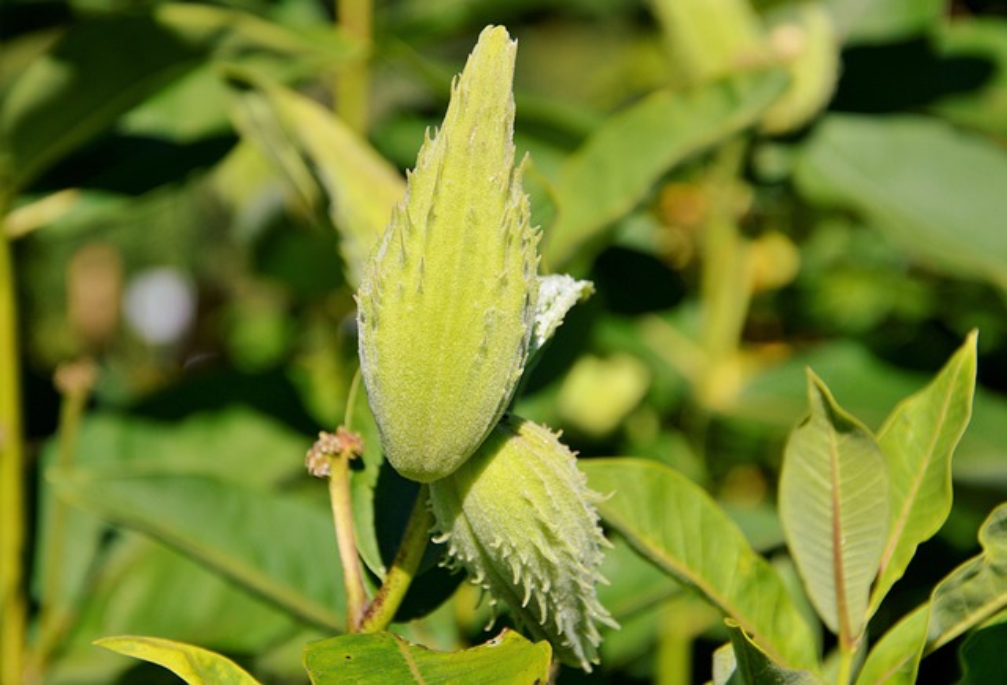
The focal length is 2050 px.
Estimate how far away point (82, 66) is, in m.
0.580
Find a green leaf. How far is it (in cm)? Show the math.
Pixel: (225, 533)
Opposite edges: (55, 476), (339, 580)
Size in pixels = √((339 - 55)² + (580 - 476)²) = 302 px
True size ≈ 7.9 cm
Distance from the camera = focal length × true size / size in pixels = 2050 × 7.9 / 302 = 53.6 cm
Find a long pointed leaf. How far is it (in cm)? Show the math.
Pixel: (924, 462)
Opposite edges: (874, 610), (974, 333)
Size in pixels = √((974 - 874)² + (610 - 333)²) = 294 px
True size ≈ 6.1 cm
Distance from the camera = focal length × true size / size in pixels = 2050 × 6.1 / 294 = 42.5 cm
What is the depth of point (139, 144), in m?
0.642
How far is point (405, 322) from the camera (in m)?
0.378
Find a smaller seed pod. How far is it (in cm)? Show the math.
Pixel: (527, 536)
Opposite edges: (486, 438), (590, 668)
Size in pixels = √((590 - 486)² + (668 - 438)²) = 252 px
True size ≈ 4.8 cm
Distance from the camera = focal length × true size / size in pixels = 2050 × 4.8 / 252 = 39.0 cm
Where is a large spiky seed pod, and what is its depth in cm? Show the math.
Pixel: (452, 282)
Opposite edges: (420, 481), (496, 27)
Size in pixels = √((496 - 420)² + (481 - 27)²) = 460 px
True size ≈ 8.5 cm
Distance from the camera = focal length × true size / size in pixels = 2050 × 8.5 / 460 = 37.9 cm
